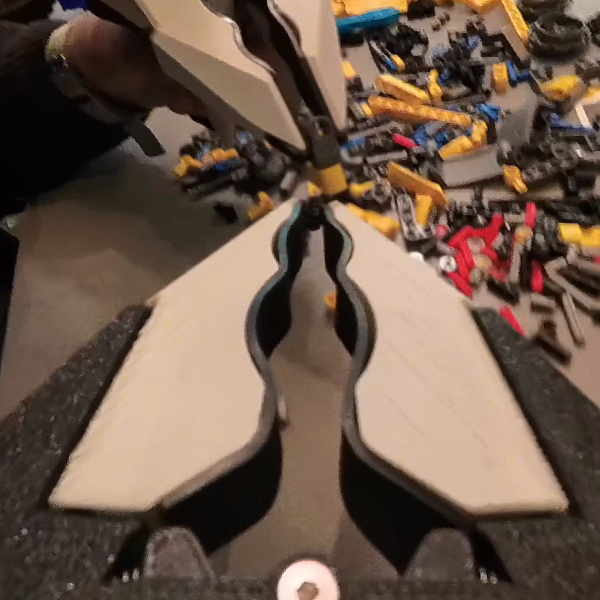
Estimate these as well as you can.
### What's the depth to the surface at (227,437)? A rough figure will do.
0.07 m

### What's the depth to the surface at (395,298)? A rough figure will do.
0.10 m

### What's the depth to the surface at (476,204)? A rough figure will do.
0.26 m

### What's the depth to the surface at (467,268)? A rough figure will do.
0.25 m

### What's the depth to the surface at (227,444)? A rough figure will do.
0.07 m

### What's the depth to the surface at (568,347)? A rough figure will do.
0.22 m

